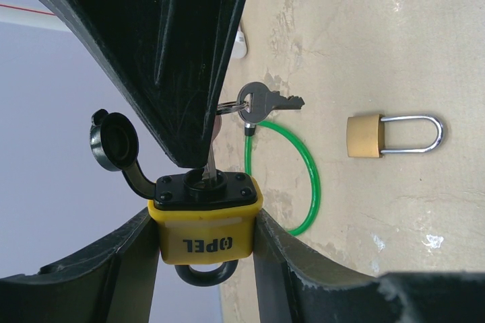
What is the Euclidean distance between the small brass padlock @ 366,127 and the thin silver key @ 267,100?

302 millimeters

